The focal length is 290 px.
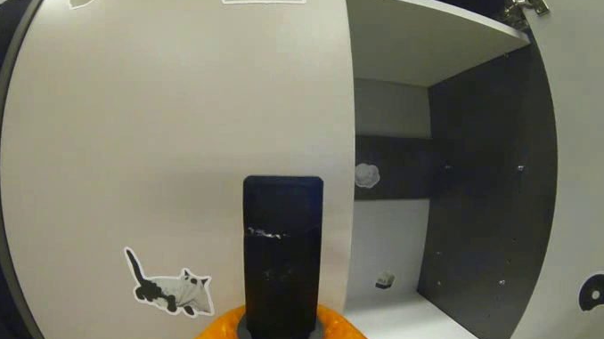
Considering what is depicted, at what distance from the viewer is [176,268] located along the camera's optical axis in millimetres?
142

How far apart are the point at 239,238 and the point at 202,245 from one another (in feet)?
0.070

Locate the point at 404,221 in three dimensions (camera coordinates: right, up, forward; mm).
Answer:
(181, -101, 473)

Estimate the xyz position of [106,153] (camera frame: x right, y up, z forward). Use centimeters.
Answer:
(-11.3, 1.2, 13.7)

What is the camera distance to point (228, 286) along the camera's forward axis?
0.146 m

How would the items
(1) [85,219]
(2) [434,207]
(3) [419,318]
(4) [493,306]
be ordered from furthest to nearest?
(2) [434,207] > (3) [419,318] > (4) [493,306] > (1) [85,219]

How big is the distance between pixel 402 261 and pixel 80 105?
1.715ft

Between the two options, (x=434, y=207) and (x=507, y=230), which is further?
(x=434, y=207)

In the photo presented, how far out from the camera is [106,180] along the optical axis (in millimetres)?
137

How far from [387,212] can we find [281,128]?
374 mm

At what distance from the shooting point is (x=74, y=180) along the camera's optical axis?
134 millimetres

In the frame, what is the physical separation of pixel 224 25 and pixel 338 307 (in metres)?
0.206

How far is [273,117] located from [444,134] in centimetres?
37.7

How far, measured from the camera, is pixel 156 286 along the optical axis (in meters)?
0.140

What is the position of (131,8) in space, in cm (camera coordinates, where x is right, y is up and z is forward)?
(-10.9, 12.4, 13.5)

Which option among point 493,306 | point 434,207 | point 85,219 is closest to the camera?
point 85,219

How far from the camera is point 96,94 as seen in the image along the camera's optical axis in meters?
0.133

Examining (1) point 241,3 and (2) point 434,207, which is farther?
(2) point 434,207

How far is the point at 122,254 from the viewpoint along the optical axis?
0.453 feet

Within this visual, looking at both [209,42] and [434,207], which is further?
[434,207]

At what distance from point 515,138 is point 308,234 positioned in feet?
0.999

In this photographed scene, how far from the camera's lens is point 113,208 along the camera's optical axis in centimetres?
13.8

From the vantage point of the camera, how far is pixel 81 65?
5.16 inches
